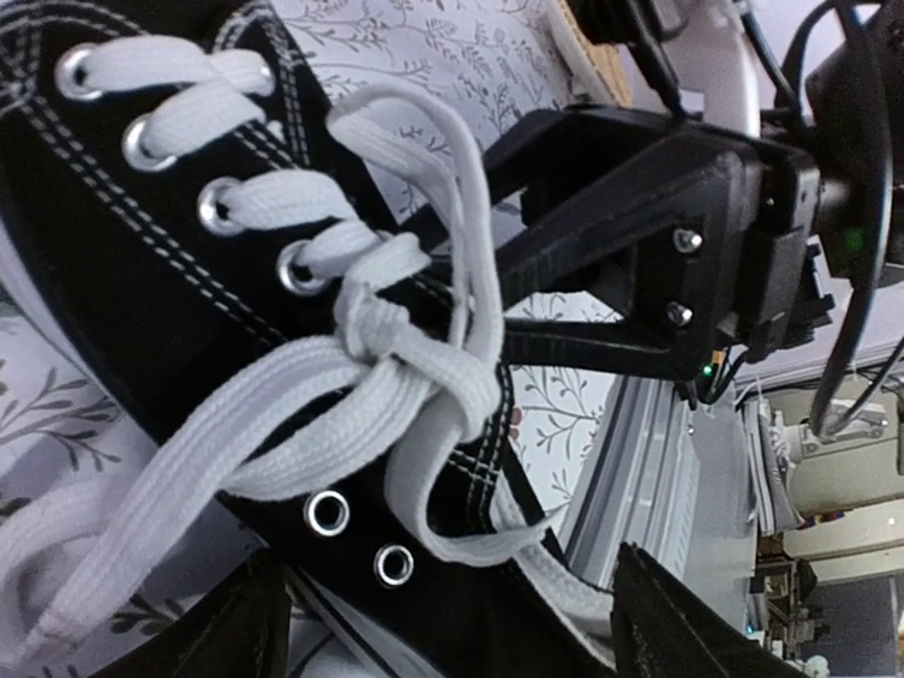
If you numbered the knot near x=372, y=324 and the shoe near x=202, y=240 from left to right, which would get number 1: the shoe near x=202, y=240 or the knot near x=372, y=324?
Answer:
the shoe
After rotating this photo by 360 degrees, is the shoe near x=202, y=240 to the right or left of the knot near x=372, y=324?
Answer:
left
